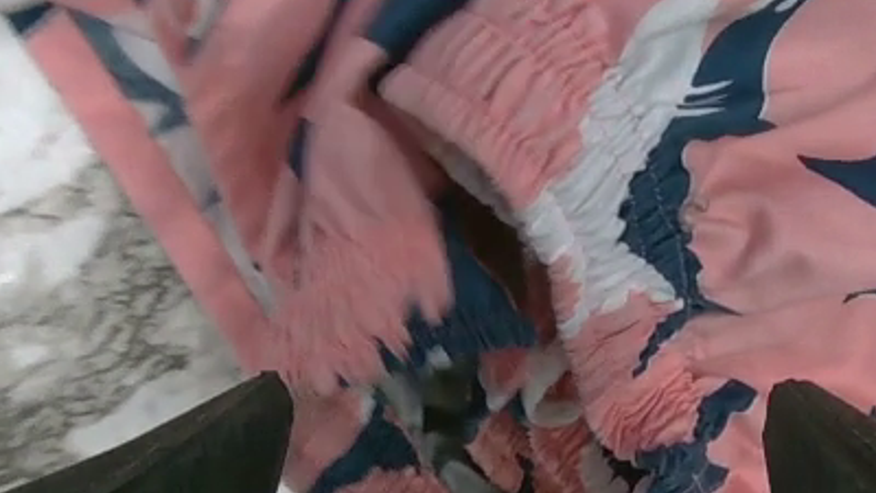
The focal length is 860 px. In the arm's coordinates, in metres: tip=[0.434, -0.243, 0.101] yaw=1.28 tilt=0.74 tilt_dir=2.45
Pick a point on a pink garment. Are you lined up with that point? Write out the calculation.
Pink garment: at (758, 31)
Where the gripper would land if lowered vertically: (482, 352)
Offset right in the picture ~ 0.042 m
Offset up in the picture ~ 0.063 m
Picture right, in the arm's axes = (cos(yaw), sin(yaw)) = (cos(1.28), sin(1.28)) = (0.287, 0.958)
Picture up, in the arm's axes = (-sin(yaw), cos(yaw)) = (-0.958, 0.287)
Move = offset right * picture right + offset up * picture up = 0.042 * (0.287, 0.958) + 0.063 * (-0.958, 0.287) = (-0.048, 0.058) m
Target = tip + move = (0.434, -0.243) + (-0.048, 0.058) = (0.386, -0.185) m
Distance to move = sqrt((-0.048)**2 + 0.058**2) = 0.075 m
Lined up (within 0.02 m)? 0.075 >= 0.02, so no
